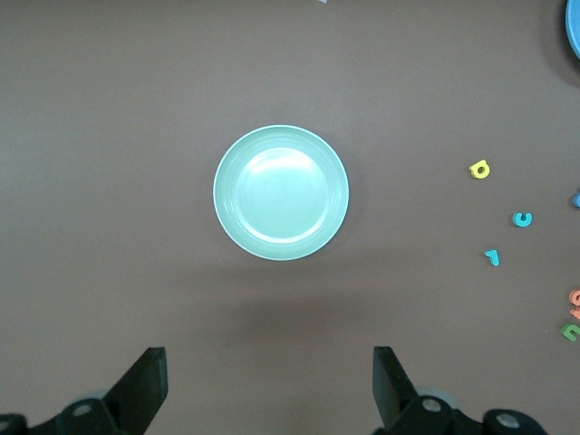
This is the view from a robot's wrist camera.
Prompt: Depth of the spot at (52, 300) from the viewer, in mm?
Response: Its depth is about 554 millimetres.

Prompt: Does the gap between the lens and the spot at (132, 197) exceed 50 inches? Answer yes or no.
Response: no

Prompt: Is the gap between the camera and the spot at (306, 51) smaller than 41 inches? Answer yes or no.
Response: yes

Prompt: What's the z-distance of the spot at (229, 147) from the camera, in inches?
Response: Around 20.8 inches.

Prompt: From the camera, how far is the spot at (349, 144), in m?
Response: That's 0.527 metres.

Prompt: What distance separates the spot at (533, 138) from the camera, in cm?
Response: Estimated at 52.5 centimetres.

